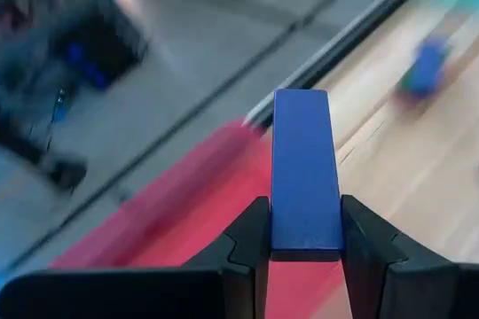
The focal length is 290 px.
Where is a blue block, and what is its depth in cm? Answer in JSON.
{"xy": [306, 239], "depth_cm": 9.3}
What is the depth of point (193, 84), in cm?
202.7
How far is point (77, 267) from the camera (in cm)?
28.1
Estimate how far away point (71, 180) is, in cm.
178.3
